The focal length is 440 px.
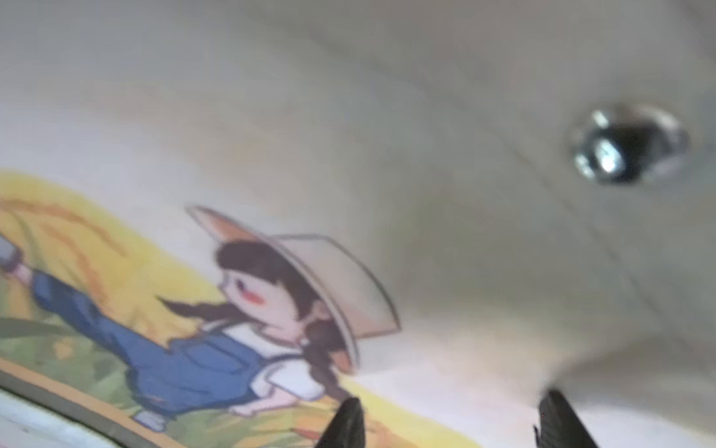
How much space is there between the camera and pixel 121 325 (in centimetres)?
13.8

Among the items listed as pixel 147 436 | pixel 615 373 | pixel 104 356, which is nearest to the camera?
pixel 615 373

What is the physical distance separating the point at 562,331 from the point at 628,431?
1.67 inches

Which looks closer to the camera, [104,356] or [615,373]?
[615,373]

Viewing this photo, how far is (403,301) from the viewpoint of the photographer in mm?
94

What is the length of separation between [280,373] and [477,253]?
0.073 meters

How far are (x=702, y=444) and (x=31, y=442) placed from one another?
0.313m

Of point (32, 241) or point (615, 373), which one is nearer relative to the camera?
point (615, 373)

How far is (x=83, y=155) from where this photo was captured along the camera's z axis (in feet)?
0.298

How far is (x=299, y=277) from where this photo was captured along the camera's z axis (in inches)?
3.92

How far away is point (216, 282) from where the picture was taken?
10.9cm

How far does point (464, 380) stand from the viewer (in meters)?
0.108

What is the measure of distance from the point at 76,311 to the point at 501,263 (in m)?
0.118

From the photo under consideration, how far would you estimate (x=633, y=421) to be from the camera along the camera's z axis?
100 millimetres

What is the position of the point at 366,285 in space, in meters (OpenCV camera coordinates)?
(0.003, 0.012, 0.095)

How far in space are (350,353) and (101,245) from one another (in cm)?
6.0

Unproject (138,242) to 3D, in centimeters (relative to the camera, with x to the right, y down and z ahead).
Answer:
(-4.5, 0.3, 10.7)

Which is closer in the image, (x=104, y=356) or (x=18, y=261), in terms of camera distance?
(x=18, y=261)

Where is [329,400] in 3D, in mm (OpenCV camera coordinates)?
(-6, 46, 135)

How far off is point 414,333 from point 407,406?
3.3cm

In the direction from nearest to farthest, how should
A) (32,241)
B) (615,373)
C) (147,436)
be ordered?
(615,373), (32,241), (147,436)

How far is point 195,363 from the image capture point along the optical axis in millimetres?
140

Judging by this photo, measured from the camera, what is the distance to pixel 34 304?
144 mm
